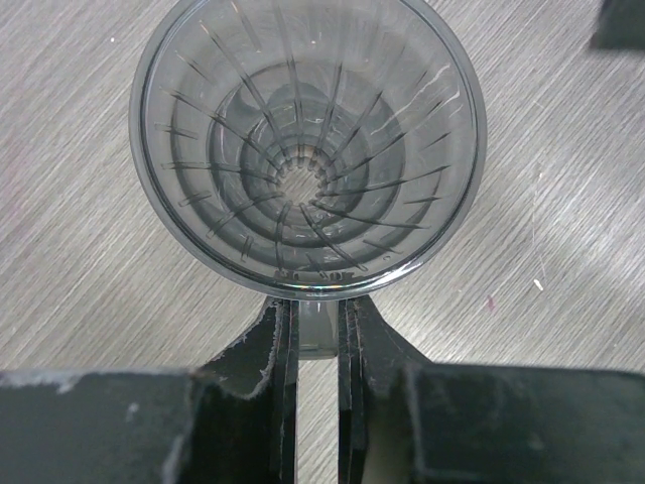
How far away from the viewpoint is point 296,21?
0.478ft

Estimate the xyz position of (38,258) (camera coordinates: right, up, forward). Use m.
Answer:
(-0.198, -0.012, 0.305)

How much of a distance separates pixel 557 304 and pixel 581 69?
167mm

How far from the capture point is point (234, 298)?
0.982 feet

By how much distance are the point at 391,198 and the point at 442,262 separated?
14.9 centimetres

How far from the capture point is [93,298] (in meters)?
0.302

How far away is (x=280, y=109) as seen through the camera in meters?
0.171

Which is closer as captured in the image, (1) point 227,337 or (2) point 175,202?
(2) point 175,202

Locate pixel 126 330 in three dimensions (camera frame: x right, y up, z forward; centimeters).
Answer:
(-13.5, -6.1, 30.0)

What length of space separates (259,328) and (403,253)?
0.053m

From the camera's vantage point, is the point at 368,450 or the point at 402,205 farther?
the point at 402,205

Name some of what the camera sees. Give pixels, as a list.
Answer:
- clear dripper (306,151)

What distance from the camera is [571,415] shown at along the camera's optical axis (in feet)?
0.102

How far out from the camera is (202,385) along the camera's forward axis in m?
0.034

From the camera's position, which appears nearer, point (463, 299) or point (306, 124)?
point (306, 124)

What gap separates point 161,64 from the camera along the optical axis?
127mm

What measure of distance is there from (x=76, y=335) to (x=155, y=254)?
78 mm

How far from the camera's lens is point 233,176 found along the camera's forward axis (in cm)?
16.1
